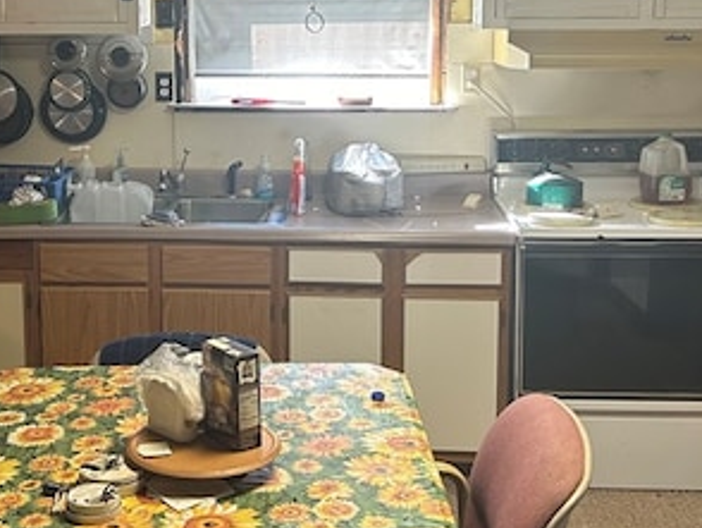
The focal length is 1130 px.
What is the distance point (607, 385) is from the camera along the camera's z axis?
368cm

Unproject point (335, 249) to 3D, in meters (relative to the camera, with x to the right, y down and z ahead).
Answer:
(-0.05, -0.05, 3.61)

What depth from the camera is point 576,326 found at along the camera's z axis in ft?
11.9

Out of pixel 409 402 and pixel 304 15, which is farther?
pixel 304 15

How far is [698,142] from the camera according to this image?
401 centimetres

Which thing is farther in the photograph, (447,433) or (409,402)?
(447,433)

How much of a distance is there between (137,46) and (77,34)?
0.81ft

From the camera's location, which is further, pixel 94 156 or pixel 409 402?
pixel 94 156

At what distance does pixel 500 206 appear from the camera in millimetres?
3948

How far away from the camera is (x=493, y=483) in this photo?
7.30ft

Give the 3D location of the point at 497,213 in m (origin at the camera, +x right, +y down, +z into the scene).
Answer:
(0.49, -0.17, 3.87)

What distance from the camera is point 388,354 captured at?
3686 millimetres

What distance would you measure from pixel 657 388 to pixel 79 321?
1843 millimetres

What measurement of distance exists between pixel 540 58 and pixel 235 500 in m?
2.23

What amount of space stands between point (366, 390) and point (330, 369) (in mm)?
161

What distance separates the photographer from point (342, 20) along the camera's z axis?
3.98m

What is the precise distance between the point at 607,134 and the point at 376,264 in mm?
1009

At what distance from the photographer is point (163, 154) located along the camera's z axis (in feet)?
13.3

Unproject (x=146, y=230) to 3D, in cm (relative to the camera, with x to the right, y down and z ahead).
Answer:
(-65, -11, 359)

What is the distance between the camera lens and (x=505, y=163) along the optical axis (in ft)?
13.1

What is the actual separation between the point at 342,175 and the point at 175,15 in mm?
864
